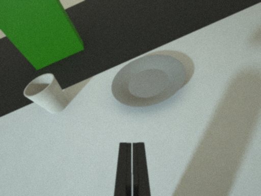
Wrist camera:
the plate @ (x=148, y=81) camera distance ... 0.377 m
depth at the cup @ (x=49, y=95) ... 0.363 m
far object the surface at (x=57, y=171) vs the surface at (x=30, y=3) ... the surface at (x=30, y=3)
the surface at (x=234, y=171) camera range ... 0.216 m
